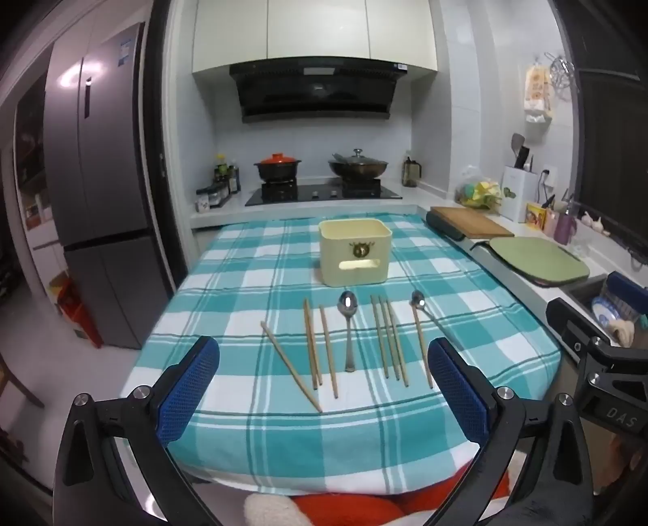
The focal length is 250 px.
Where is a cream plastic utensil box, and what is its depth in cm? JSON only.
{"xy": [354, 247], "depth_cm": 54.3}
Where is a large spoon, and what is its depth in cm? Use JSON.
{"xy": [347, 304], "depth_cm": 50.1}
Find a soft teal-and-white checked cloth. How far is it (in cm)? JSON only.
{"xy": [255, 433], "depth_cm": 26.9}
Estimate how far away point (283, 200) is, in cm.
112.9
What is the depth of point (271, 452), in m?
0.249
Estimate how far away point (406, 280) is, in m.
0.607
